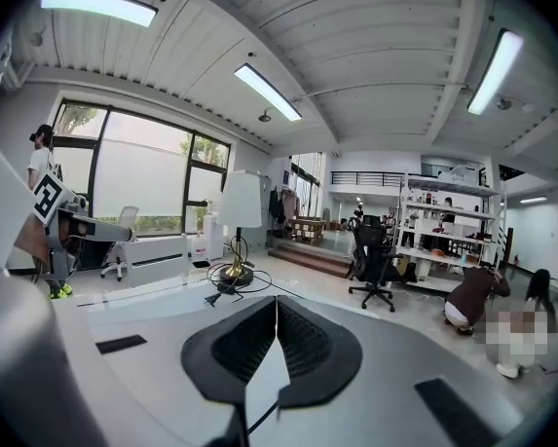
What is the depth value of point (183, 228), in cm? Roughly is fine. Point (183, 228) sits about 271 centimeters away.
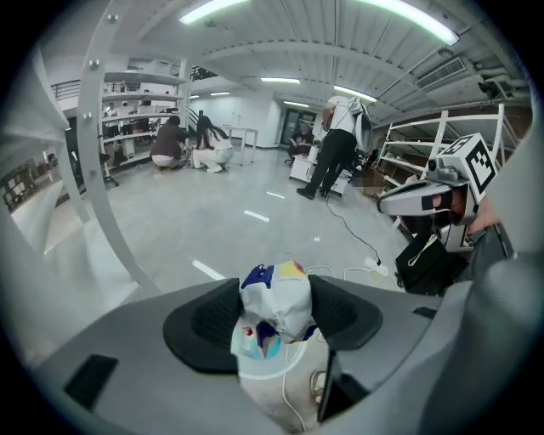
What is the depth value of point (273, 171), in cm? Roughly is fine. Point (273, 171) sits about 261 centimeters away.
